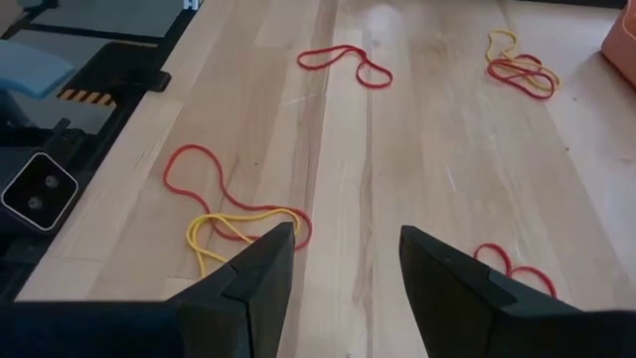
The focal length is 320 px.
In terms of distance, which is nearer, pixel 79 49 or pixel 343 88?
pixel 343 88

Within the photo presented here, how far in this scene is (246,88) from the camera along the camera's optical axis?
0.34 m

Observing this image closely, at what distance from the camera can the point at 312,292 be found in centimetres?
21.7

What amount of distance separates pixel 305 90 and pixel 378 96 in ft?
0.25

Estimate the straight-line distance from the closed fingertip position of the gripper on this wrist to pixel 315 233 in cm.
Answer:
13.7

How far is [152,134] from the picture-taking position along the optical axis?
0.29 metres

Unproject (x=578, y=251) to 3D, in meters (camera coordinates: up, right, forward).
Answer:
(-0.054, 0.196, 0.243)

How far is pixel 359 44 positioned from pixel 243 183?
24.0 cm

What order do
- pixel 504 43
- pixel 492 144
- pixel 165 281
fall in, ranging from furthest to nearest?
pixel 504 43 → pixel 492 144 → pixel 165 281

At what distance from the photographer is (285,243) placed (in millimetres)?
88

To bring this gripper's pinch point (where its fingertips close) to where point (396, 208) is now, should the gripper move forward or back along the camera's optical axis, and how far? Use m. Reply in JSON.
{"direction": "forward", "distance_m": 0.150}

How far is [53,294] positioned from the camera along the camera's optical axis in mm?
209

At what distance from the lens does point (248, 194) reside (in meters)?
0.26

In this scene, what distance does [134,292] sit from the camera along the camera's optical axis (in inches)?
8.35

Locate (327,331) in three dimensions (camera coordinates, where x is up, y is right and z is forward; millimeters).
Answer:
(-96, 4, 203)

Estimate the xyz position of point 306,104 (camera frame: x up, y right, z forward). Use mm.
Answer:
(76, -14, 327)

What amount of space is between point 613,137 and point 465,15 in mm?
247

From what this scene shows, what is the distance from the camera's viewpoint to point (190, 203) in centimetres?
25.3

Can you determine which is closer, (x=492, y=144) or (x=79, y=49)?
(x=492, y=144)

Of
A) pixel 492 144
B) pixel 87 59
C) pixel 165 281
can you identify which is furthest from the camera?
pixel 87 59

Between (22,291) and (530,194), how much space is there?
15.11 inches

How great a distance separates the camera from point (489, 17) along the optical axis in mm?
451

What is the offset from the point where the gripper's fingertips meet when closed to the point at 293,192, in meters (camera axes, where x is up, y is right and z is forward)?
(0.009, -0.033, 0.155)

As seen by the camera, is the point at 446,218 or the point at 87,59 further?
the point at 87,59

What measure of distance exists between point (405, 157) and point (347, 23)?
0.23m

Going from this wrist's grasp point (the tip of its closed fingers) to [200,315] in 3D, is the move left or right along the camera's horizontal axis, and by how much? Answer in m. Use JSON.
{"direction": "left", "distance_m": 0.025}

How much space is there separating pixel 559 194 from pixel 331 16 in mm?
340
